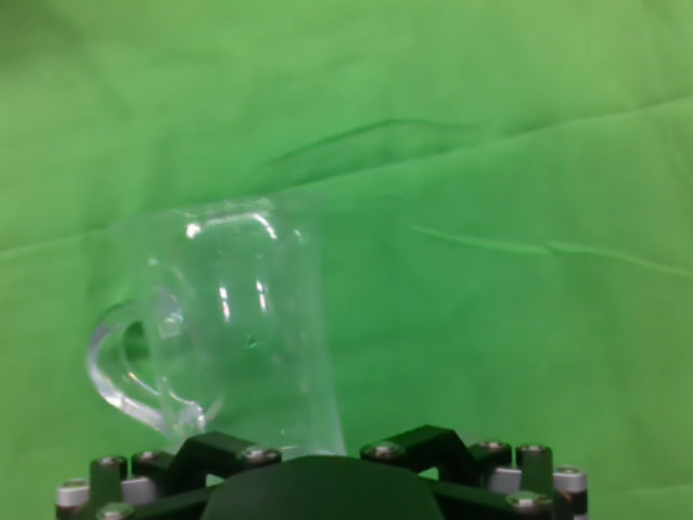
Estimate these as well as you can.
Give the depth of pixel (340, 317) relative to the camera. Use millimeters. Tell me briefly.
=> From the lens, pixel (340, 317) is about 313 mm away.
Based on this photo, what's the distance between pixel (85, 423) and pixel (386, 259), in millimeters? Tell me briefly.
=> The vector from pixel (85, 423) to pixel (386, 259) has a length of 164 mm.
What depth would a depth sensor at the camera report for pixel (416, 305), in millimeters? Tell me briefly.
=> Pixel (416, 305) appears at a camera distance of 312 mm.
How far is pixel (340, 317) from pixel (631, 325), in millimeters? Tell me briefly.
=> As the crow flies, pixel (340, 317) to pixel (631, 325) is 136 mm.
